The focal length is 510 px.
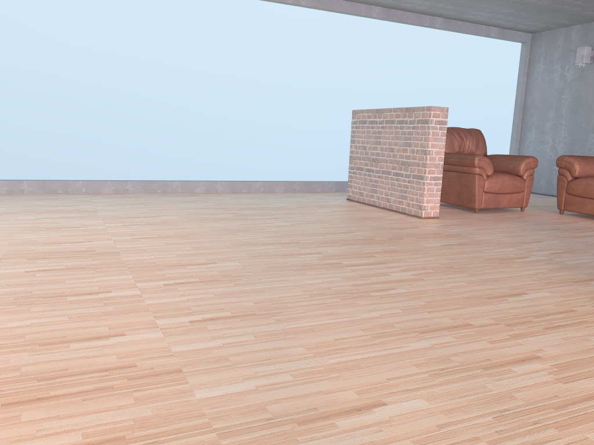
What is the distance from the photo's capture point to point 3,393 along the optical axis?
1.40 m

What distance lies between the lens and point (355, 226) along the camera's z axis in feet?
14.2

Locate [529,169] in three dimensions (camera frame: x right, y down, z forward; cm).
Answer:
(260, -59, 574)

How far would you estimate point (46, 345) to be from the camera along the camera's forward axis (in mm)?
1719

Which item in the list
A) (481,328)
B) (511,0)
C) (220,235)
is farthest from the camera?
(511,0)

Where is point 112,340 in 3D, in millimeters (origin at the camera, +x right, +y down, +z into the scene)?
(-641, 410, 1785)

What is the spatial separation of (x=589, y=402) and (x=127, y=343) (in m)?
1.46

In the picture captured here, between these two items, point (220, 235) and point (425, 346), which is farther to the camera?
point (220, 235)

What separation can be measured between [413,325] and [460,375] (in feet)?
1.42

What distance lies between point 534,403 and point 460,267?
1.63 metres

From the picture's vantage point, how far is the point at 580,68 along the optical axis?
7.32 metres

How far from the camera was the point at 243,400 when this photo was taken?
1422 mm

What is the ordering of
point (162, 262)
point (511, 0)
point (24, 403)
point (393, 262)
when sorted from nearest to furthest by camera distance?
point (24, 403) → point (162, 262) → point (393, 262) → point (511, 0)

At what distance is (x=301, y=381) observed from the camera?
1.55 meters

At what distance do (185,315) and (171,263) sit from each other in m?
0.85

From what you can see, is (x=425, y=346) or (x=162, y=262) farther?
(x=162, y=262)

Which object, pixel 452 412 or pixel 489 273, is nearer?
pixel 452 412

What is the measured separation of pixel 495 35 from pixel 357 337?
7209 millimetres

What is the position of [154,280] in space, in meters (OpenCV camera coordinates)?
(-0.70, 0.28, 2.52)

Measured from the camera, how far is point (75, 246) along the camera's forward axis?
3152 millimetres

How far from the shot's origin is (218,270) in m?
2.74

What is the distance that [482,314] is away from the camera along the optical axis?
2.24 meters

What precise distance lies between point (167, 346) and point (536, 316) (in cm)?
157
